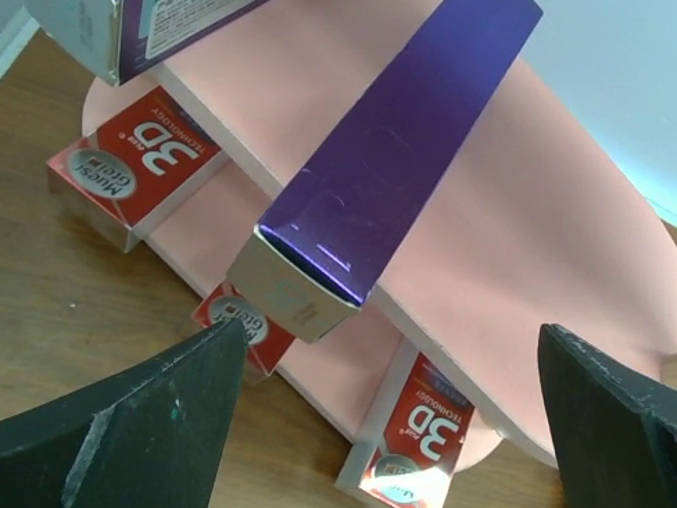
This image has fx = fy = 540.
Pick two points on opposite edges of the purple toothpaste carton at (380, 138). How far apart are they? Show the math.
Physical size ≈ 3.9 cm
Opposite edges: (347, 115), (439, 180)
Size in pixels = √((439 - 347)² + (180 - 115)²) = 113 px
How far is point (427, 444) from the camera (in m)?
0.343
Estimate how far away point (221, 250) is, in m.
0.363
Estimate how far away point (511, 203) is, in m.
0.275
